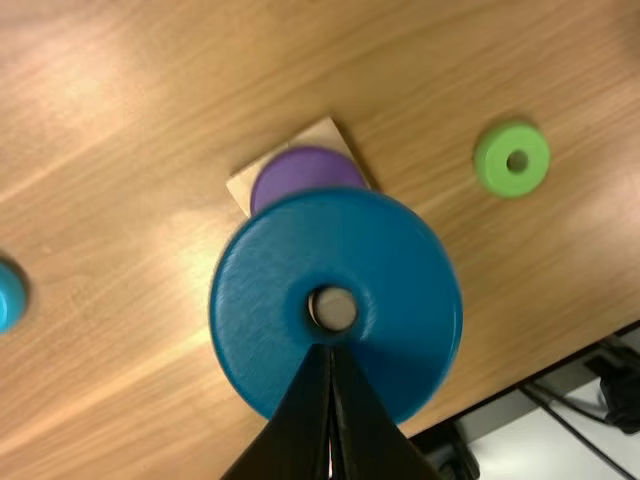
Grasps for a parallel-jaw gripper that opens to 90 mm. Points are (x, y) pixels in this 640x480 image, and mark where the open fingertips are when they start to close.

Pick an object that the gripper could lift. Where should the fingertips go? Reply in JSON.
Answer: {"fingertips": [[494, 207], [516, 107]]}

